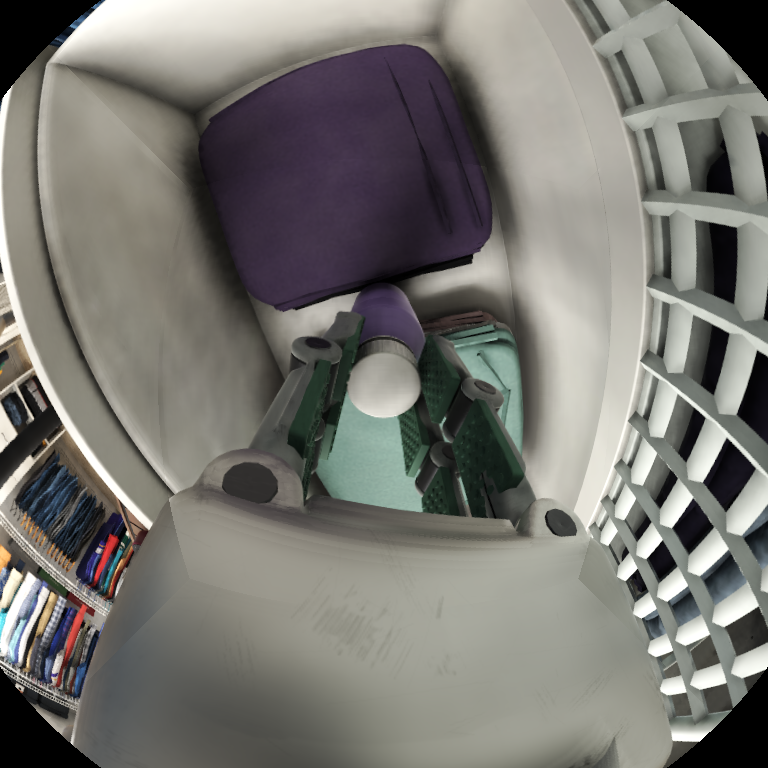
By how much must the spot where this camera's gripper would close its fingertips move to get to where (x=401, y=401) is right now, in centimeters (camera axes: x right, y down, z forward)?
(0.8, 0.6, 0.2)

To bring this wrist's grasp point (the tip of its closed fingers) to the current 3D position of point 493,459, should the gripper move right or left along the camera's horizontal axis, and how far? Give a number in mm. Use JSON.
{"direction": "right", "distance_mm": 28}

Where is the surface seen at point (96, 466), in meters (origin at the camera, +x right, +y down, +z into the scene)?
(-0.154, 0.044, 0.094)

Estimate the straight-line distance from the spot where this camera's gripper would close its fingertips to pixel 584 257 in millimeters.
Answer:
149

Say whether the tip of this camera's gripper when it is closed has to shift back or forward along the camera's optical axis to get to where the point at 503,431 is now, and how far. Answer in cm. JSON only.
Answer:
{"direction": "back", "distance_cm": 5.6}

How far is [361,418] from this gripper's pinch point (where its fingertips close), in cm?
13.5

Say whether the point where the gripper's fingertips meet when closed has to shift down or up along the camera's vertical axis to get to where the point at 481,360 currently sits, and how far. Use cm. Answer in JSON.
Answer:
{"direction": "up", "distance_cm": 2.1}

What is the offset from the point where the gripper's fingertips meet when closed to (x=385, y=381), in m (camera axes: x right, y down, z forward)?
(0.001, -0.003, -0.003)

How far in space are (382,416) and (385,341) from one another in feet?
0.115

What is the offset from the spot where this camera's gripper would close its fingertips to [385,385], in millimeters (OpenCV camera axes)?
(1, -1, -2)

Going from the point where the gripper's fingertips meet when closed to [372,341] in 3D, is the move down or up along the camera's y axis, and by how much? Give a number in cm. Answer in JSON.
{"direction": "up", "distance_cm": 2.1}

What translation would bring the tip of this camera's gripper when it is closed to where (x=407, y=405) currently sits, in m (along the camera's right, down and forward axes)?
(0.011, 0.008, 0.003)

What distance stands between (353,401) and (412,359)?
0.033 metres

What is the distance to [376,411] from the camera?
13.3 centimetres

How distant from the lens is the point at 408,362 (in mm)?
122

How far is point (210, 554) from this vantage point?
0.024 meters

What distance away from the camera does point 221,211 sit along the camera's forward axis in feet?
0.618

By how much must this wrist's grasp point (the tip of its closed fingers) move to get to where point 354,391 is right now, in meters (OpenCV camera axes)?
(-0.013, 0.002, -0.001)

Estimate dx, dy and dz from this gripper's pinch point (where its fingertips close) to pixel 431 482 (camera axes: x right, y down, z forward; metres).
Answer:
(0.018, 0.036, -0.026)

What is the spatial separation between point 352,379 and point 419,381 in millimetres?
29
